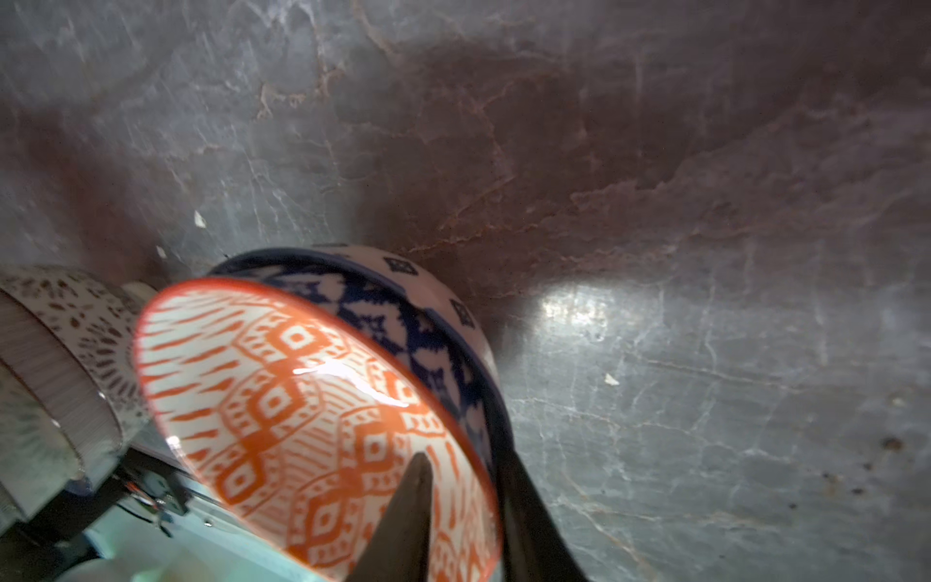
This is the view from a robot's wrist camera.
### how far is the blue-and-white patterned bowl seen at x=386, y=328 away from the gripper tips
Answer in a sentence.
The blue-and-white patterned bowl seen at x=386, y=328 is 51 millimetres away.

